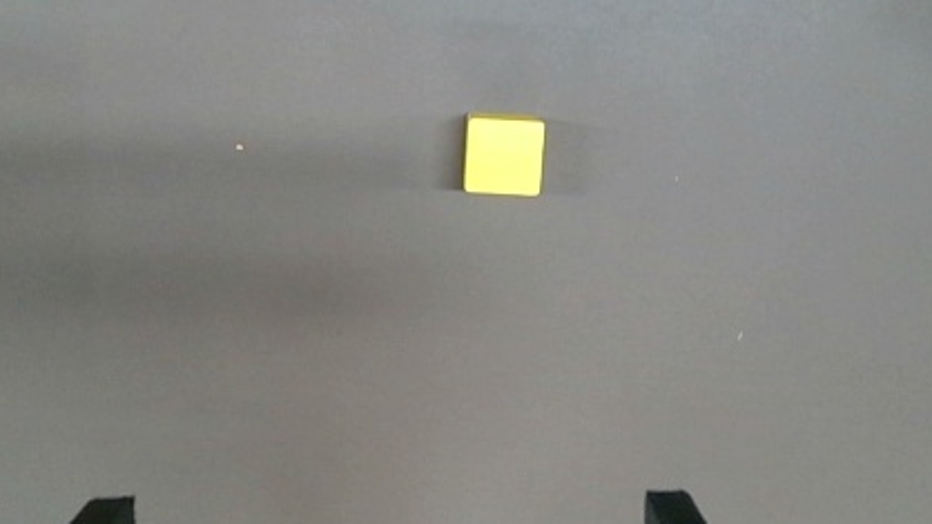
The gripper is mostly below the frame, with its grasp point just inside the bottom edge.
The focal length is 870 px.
<question>What's the forward offset of the plain cube-shaped yellow block at <505, 141> from the fingertips along the tool axis?</question>
<answer>16.0 in</answer>
<question>hand lined up w/ the plain cube-shaped yellow block at <505, 141> to within 2 in? (yes/no)</question>
<answer>no</answer>
